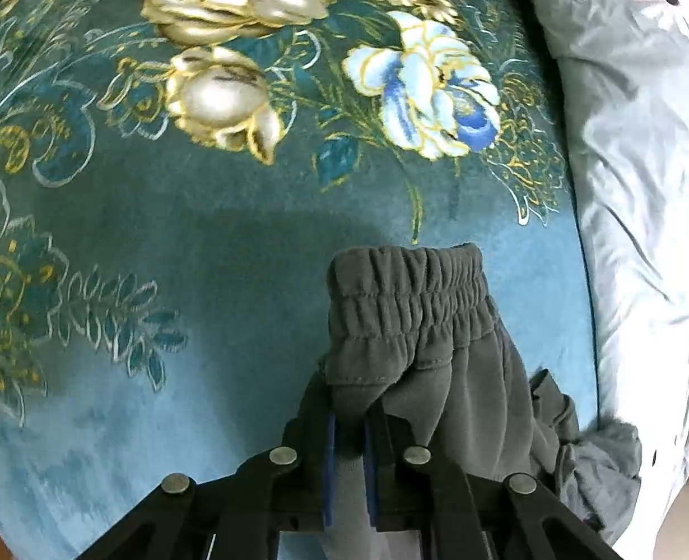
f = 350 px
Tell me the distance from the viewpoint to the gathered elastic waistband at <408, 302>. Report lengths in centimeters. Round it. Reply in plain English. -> Roughly 13cm.
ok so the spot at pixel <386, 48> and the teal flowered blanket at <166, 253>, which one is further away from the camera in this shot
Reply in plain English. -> The spot at pixel <386, 48> is deeper.
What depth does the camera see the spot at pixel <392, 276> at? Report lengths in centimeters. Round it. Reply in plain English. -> About 13cm.
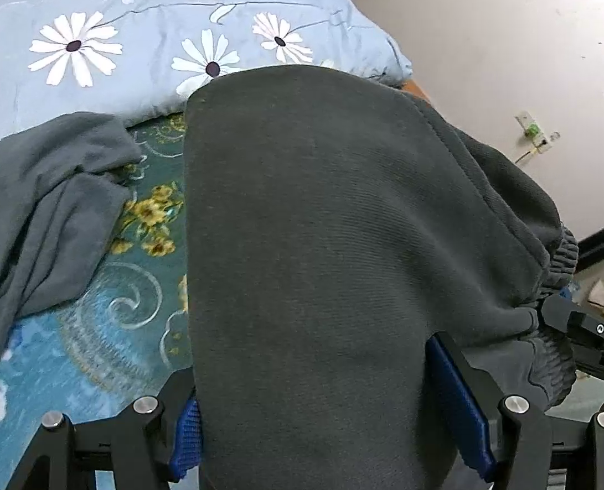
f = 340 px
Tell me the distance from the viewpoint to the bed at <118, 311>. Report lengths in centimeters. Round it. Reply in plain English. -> Roughly 37cm.
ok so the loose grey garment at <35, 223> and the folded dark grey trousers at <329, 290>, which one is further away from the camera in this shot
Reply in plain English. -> The loose grey garment is deeper.
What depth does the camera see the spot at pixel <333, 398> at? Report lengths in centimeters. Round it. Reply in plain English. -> About 9cm.
